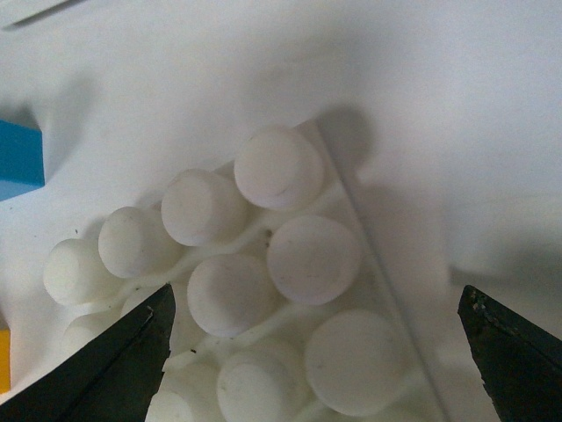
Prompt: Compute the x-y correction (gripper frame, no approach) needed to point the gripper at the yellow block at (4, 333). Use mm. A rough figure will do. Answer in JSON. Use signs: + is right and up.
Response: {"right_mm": -164, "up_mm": -86}

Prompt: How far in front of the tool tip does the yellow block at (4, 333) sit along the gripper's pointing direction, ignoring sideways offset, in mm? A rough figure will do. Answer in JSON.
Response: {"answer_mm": 59}

